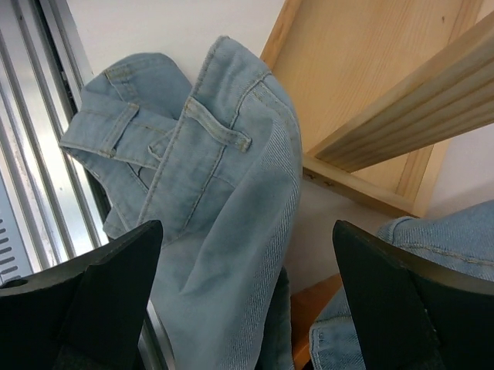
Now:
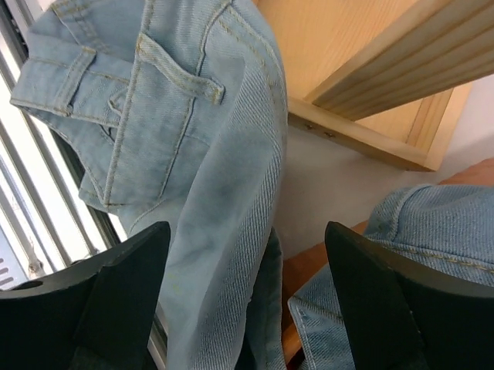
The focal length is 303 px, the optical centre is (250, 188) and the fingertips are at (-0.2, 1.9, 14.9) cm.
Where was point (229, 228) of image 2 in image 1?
[248, 254]
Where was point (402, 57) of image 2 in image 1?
[387, 122]
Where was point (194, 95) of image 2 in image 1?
[225, 144]
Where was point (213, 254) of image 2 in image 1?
[228, 282]
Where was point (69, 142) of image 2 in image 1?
[100, 181]
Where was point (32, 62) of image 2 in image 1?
[85, 113]
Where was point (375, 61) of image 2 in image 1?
[367, 124]
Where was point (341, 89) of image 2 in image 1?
[339, 145]
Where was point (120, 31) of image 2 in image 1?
[155, 92]
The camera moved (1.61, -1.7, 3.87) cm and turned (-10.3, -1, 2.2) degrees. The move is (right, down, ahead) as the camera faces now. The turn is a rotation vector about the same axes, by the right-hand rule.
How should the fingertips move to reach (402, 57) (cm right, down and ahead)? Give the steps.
Match in image 1: (387, 122)
Lens distortion: small
Corrected for the turn = (387, 122) rotated by (10.3, 1, -2.2) degrees = (398, 55)
Shift in x = 398 - 402 = -4 px, too small to triangulate
Depth by eye ≈ 14.6 cm
Right of the camera = (x - centre x) * depth / focal length = (402 - 250) * 14.6 / 303 = 7.3 cm
Down from the camera = (y - centre y) * depth / focal length = (57 - 188) * 14.6 / 303 = -6.3 cm
From the fingertips = (right, down, depth) - fingertips = (7.3, -6.3, 14.6) - (-0.2, 1.9, 14.9) = (7.5, -8.2, -0.3) cm
Between the fingers? no
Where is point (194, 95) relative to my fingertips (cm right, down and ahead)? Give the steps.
Match in image 1: (225, 144)
Lens distortion: small
Corrected for the turn = (225, 144) rotated by (10.3, 1, -2.2) degrees = (227, 87)
Shift in x = 227 - 194 = 33 px
Pixels from centre = 227 - 250 = -23 px
Depth = (focal length * move right - pixels from centre * move ahead) / shift = (303 * 1.61 - (-23) * 3.87) / 33 = (487.83 - (-89.01)) / 33 = 576.84 / 33 = 17.5 cm
Right of the camera = (x - centre x) * depth / focal length = (194 - 250) * 17.5 / 303 = -3.2 cm
Down from the camera = (y - centre y) * depth / focal length = (95 - 188) * 17.5 / 303 = -5.4 cm
From the fingertips = (right, down, depth) - fingertips = (-3.2, -5.4, 17.5) - (-0.2, 1.9, 14.9) = (-3.0, -7.3, 2.6) cm
Between the fingers? no
